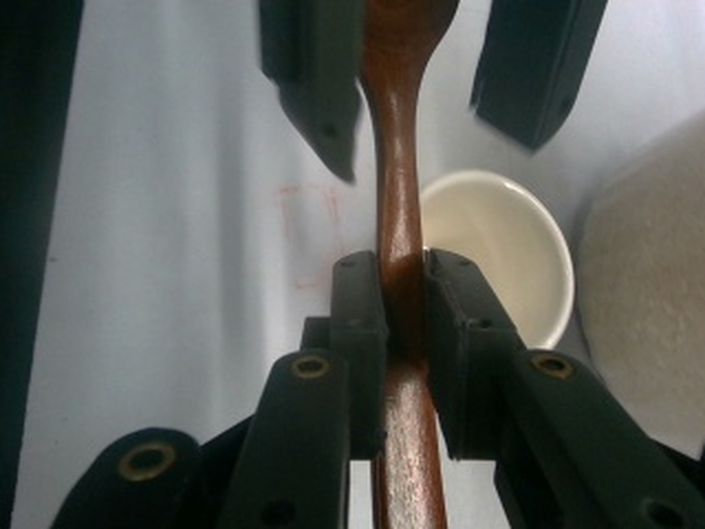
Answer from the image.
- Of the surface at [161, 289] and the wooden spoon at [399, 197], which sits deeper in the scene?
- The surface at [161, 289].
